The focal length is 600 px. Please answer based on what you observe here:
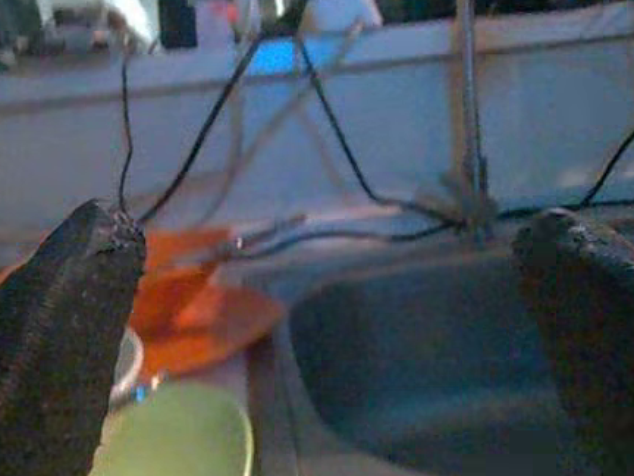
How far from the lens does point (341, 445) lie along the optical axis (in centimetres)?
30.9

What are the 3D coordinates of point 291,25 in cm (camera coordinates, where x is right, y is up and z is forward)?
(-2.8, 22.7, 61.8)

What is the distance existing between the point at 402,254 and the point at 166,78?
30.9 cm

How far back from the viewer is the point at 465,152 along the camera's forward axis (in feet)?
2.098

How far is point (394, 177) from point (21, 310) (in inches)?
24.28

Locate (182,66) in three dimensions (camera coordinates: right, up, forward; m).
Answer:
(-0.141, 0.179, 0.599)

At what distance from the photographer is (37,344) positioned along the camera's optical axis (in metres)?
0.065

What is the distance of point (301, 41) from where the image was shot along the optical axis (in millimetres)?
604

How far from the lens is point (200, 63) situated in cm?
60.0

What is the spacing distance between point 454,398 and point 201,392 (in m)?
0.350

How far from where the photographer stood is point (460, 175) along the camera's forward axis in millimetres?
661

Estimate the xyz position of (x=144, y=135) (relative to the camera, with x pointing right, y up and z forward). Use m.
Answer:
(-0.184, 0.108, 0.612)

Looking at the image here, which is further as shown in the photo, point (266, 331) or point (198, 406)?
point (266, 331)

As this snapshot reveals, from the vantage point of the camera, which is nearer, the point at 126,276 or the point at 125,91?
the point at 126,276

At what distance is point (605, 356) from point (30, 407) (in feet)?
0.230

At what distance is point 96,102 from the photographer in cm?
59.8

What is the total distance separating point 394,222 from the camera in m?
0.672

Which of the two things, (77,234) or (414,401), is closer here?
(77,234)

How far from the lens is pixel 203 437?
303 millimetres

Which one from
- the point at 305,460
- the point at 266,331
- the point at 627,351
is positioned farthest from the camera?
the point at 266,331

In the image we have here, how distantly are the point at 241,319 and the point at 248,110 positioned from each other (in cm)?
25.3

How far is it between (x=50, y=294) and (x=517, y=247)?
7.3 cm

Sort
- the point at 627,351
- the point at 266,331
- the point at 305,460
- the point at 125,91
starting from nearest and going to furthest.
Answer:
the point at 627,351
the point at 305,460
the point at 266,331
the point at 125,91
